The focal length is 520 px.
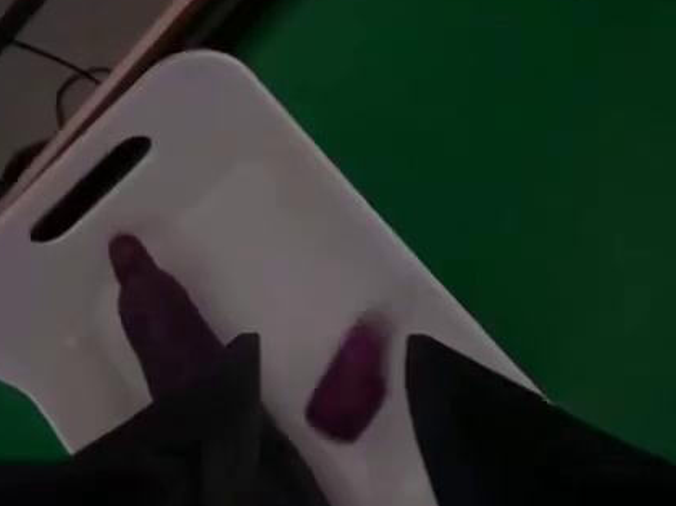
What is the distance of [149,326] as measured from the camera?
0.218 m

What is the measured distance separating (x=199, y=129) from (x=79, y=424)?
12.7 cm

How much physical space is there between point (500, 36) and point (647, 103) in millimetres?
68

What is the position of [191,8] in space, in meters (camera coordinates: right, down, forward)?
(-0.073, -0.121, 0.255)

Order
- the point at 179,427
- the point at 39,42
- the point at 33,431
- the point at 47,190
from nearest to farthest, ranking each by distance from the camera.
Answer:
the point at 179,427
the point at 47,190
the point at 33,431
the point at 39,42

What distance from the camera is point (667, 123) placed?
0.229 metres

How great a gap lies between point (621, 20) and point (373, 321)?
0.552ft

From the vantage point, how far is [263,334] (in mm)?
236

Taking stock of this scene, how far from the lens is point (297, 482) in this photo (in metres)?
0.215

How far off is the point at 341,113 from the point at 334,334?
0.340ft

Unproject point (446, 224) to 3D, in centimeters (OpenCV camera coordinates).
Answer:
(4.7, -1.2, 23.7)

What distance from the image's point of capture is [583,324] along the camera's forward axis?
0.224 metres

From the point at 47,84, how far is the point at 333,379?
1198 millimetres

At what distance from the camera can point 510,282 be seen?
0.231 metres

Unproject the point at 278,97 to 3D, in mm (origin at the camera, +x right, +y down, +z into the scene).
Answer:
(-30, -76, 256)

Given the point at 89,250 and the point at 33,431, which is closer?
the point at 89,250

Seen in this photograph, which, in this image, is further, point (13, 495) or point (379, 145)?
point (379, 145)

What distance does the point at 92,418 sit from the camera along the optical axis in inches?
7.97

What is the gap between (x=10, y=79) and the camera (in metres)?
1.150

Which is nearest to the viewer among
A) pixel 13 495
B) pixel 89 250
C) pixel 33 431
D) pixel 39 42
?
pixel 13 495

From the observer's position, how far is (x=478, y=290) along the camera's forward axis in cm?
23.2

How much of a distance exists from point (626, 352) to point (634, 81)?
11.4cm

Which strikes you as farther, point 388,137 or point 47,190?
point 388,137
